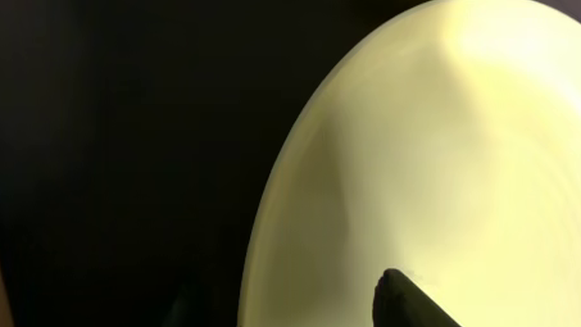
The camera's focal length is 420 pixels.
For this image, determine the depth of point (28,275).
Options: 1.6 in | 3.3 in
3.3 in

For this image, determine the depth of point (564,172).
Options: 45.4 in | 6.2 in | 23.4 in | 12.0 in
6.2 in

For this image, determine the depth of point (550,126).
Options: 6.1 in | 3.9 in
6.1 in

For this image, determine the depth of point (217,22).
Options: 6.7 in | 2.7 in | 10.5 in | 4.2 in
4.2 in

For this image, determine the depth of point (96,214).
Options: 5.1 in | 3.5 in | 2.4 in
3.5 in

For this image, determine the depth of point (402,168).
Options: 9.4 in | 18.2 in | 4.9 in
4.9 in

